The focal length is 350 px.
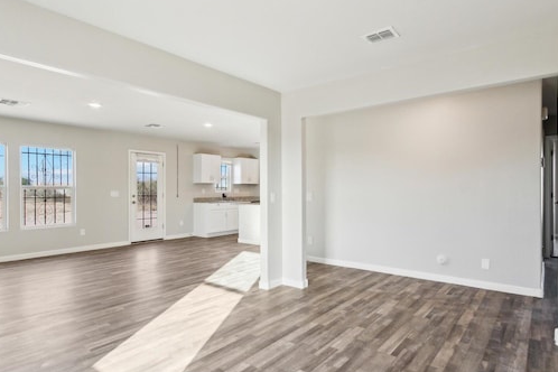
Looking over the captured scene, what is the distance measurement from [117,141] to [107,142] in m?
0.23

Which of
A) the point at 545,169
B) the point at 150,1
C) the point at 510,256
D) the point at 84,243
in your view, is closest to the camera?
the point at 150,1

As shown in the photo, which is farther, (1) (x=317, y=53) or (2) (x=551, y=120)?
(2) (x=551, y=120)

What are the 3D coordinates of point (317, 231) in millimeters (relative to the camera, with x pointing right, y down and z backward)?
(638, 761, -5790)

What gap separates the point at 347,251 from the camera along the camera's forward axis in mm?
5471

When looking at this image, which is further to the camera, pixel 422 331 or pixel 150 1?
pixel 422 331

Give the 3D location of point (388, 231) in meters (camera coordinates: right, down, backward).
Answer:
(1.59, 0.67, -5.07)

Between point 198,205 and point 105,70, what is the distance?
6839 mm

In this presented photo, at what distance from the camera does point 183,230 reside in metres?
9.18

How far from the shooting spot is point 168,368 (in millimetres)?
2441

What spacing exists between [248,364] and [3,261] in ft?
19.2

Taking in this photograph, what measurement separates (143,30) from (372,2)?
1763 millimetres

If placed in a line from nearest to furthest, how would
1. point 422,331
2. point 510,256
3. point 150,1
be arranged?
1. point 150,1
2. point 422,331
3. point 510,256

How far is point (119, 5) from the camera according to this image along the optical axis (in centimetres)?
241

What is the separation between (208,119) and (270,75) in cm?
267

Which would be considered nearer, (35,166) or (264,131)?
(264,131)

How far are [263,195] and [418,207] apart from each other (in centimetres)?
217

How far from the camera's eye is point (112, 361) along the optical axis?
8.33ft

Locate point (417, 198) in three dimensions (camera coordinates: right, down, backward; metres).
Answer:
(1.91, 0.18, -4.84)

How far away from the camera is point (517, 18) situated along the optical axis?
2693 mm

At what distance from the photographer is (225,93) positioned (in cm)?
387

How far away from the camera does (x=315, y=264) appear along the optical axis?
223 inches

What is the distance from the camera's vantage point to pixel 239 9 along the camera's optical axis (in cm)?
250
